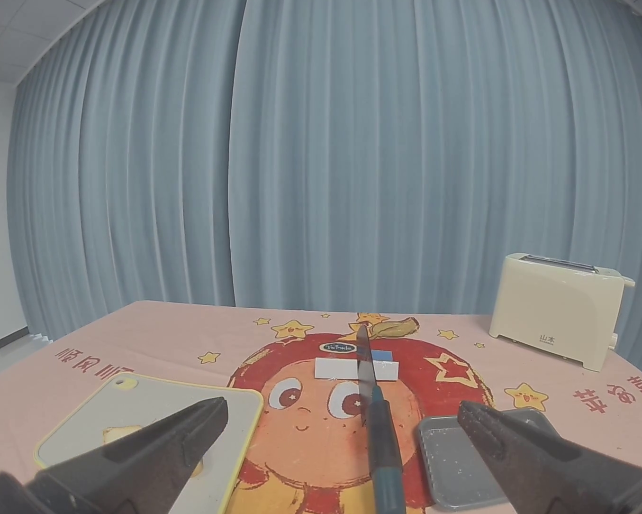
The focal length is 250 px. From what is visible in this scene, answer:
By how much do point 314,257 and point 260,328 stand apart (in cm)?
60.4

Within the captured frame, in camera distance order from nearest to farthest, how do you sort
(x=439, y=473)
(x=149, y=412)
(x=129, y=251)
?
(x=439, y=473) < (x=149, y=412) < (x=129, y=251)

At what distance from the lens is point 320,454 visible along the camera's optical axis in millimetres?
192

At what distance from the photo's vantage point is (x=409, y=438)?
20.2 cm

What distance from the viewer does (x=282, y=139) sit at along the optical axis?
97.7 cm

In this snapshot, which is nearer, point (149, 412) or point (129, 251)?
point (149, 412)

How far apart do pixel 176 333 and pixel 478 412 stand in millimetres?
532

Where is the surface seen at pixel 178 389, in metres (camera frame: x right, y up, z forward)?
(-0.198, -0.173, 0.283)

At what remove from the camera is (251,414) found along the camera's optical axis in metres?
0.244

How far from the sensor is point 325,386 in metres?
0.298

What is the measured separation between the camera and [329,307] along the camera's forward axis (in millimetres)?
1073

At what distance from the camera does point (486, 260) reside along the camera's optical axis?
94.8 centimetres

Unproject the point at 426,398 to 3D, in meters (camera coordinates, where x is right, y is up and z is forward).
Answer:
(0.129, -0.175, 0.258)

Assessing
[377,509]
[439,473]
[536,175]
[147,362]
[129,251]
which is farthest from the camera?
[129,251]

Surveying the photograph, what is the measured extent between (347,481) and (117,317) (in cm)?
65.5

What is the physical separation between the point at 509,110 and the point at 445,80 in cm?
29.8

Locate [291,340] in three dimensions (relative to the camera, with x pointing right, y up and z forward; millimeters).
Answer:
(-54, -149, 426)

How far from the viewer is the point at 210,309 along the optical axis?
1.922 ft

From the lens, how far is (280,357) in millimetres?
373

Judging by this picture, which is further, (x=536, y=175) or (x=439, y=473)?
(x=536, y=175)

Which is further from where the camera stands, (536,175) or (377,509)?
(536,175)

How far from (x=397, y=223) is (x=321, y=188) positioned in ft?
1.117

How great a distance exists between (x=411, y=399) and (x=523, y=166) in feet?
3.585
